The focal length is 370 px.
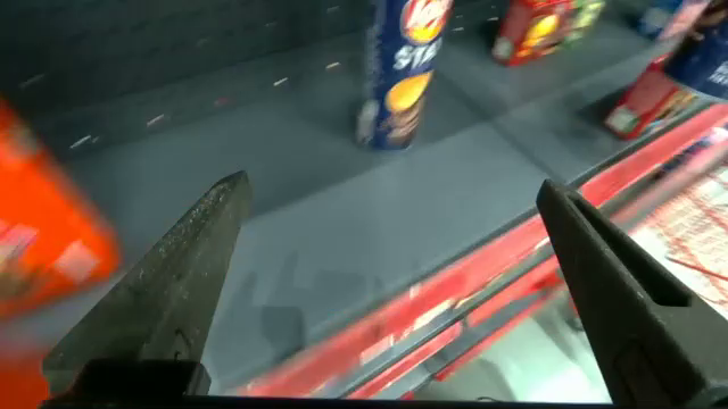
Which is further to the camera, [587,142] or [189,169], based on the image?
[587,142]

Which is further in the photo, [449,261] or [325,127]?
[325,127]

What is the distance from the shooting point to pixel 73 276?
272 mm

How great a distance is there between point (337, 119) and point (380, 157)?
0.238 ft

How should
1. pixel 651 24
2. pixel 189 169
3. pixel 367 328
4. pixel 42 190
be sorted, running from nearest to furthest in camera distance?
pixel 42 190
pixel 367 328
pixel 189 169
pixel 651 24

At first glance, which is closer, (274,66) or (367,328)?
(367,328)

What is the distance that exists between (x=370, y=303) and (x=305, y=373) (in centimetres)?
7.3

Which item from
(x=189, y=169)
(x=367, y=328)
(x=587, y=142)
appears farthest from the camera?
(x=587, y=142)

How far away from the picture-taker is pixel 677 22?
0.575 metres

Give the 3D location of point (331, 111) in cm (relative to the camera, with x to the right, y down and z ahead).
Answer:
(-3.7, -11.4, 43.3)

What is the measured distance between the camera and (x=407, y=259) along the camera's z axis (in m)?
0.332

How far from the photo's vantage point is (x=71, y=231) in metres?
0.255

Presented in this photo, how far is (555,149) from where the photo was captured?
435 millimetres

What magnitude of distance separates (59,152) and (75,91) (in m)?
0.061

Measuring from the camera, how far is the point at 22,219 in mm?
225

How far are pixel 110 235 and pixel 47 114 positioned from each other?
135 mm

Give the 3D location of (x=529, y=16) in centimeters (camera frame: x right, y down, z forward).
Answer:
(20.7, -24.1, 45.9)

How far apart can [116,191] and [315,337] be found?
230 millimetres

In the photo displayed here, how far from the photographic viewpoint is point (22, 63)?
30.0 centimetres

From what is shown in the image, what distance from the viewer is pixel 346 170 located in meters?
0.384

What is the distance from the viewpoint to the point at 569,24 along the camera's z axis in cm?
51.3

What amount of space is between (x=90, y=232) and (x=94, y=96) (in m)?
0.157

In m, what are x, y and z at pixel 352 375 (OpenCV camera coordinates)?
(-0.009, 0.126, 0.282)
